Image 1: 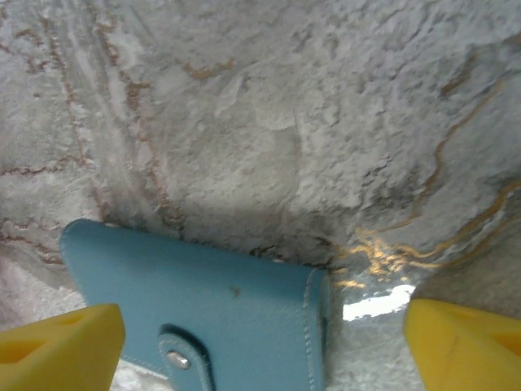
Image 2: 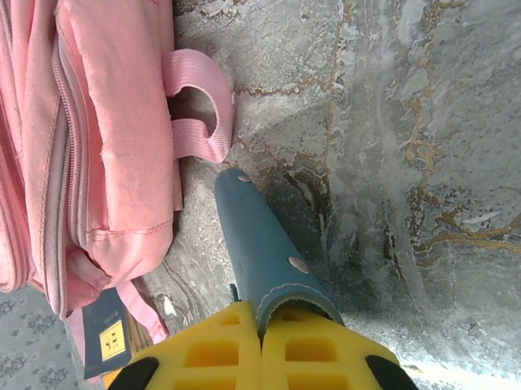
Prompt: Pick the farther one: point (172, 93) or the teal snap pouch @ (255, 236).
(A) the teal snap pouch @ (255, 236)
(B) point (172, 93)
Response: B

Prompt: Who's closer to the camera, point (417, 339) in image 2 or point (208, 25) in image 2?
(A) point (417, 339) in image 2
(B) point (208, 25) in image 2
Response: A

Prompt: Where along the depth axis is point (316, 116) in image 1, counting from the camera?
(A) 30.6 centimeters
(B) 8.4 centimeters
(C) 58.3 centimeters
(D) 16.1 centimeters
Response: B

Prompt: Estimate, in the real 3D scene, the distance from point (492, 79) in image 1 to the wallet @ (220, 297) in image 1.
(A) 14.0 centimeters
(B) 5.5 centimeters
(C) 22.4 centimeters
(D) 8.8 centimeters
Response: D

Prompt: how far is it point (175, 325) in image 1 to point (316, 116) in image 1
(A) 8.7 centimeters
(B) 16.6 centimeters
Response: A

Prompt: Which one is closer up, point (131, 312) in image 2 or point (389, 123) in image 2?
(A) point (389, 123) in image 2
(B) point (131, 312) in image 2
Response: A

